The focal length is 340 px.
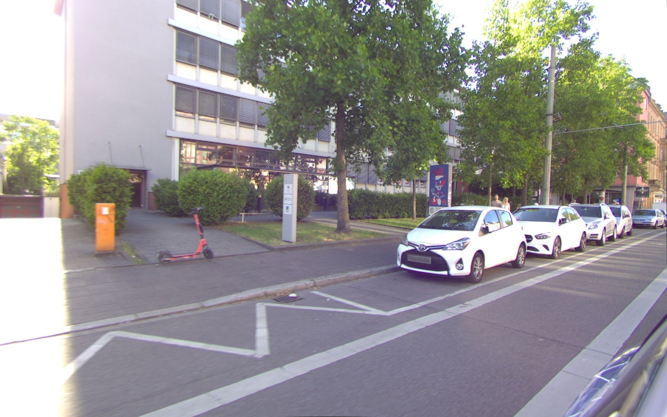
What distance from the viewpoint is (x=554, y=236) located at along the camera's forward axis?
9.95 m

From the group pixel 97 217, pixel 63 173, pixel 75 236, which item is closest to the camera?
pixel 97 217

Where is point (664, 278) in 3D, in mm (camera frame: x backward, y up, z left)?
(-7275, -1505, -7076)

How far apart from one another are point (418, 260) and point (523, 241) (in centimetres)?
350

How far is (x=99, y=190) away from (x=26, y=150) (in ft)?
138

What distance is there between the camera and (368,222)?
18335 millimetres

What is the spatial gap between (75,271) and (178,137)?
1653cm

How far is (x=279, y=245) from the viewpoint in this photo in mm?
9904

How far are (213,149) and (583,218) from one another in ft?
68.8

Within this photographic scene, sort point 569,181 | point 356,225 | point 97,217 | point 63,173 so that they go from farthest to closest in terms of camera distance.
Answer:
point 569,181 → point 63,173 → point 356,225 → point 97,217

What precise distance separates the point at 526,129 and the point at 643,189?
33019 millimetres

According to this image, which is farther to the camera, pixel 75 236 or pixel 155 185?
pixel 155 185

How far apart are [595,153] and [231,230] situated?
27728mm

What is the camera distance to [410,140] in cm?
1086

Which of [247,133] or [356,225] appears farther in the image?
[247,133]

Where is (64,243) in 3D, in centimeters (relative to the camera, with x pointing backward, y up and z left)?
(-972, -105, 746)

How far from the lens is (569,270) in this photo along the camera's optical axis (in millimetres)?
8236

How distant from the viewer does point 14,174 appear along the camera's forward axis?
41384 millimetres

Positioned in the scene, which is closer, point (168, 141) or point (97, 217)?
point (97, 217)

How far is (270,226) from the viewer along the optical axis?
13.8m

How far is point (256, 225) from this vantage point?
1454 centimetres

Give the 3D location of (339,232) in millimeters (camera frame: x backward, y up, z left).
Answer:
(-12339, -955, -364)

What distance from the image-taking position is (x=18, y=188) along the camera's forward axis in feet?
135
